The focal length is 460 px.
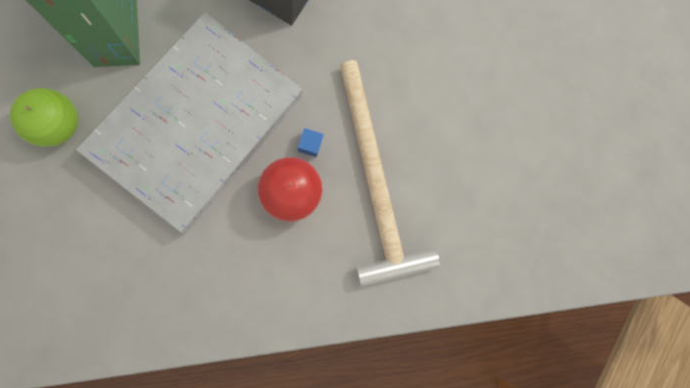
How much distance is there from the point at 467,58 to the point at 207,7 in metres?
0.388

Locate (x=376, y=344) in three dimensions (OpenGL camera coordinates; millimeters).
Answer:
(103, -495, -1516)

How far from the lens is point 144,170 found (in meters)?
0.574

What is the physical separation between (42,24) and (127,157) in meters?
0.234

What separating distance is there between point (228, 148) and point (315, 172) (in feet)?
0.388

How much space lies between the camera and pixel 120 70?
62.0 centimetres

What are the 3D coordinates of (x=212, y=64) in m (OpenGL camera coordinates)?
(-0.175, 0.171, -0.602)

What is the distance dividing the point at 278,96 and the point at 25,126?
303 millimetres

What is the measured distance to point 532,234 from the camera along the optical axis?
2.196 ft

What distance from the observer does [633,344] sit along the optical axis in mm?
1146

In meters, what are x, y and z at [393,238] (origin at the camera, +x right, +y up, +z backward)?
(0.065, -0.059, -0.616)

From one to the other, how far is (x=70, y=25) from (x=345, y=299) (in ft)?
1.528

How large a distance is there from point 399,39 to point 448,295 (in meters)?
0.378

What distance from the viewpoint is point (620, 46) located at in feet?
2.391

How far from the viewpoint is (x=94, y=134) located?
0.571 m

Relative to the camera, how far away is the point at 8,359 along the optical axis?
21.99 inches

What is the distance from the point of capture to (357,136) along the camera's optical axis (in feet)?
2.087

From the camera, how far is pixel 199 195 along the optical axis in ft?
1.900
